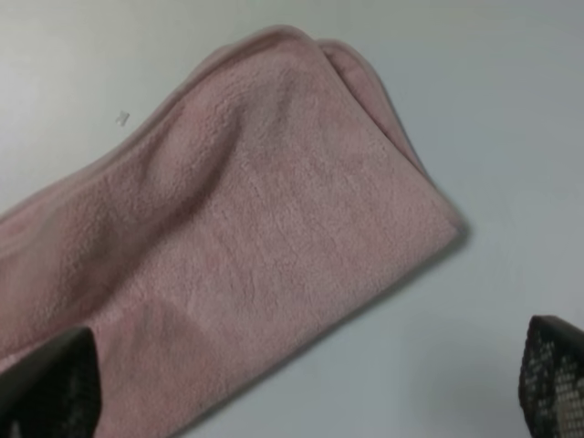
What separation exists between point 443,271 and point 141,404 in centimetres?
21.1

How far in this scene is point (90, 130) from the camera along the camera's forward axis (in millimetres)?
359

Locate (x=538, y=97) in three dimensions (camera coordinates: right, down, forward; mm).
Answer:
(162, -82, 371)

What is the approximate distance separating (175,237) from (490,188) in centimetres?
20.8

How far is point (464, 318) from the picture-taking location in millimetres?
373

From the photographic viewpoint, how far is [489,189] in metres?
0.37

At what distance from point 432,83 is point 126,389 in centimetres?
27.5

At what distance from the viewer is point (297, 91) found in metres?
0.33

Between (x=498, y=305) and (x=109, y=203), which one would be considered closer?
(x=109, y=203)

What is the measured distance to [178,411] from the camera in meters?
0.35

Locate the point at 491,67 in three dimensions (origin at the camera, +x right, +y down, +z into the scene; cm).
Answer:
(13.0, -10.1, 37.0)

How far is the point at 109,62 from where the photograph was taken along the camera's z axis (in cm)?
35.8

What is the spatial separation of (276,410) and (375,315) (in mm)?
91

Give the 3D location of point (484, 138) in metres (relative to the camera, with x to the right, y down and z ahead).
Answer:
(0.126, -0.055, 0.370)

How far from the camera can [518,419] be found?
0.38 m

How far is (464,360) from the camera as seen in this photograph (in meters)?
0.37

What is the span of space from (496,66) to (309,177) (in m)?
0.15

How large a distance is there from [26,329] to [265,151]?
0.552 feet

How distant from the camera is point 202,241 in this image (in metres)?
0.35

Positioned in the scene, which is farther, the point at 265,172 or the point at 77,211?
the point at 265,172

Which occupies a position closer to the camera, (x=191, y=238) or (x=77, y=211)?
(x=77, y=211)
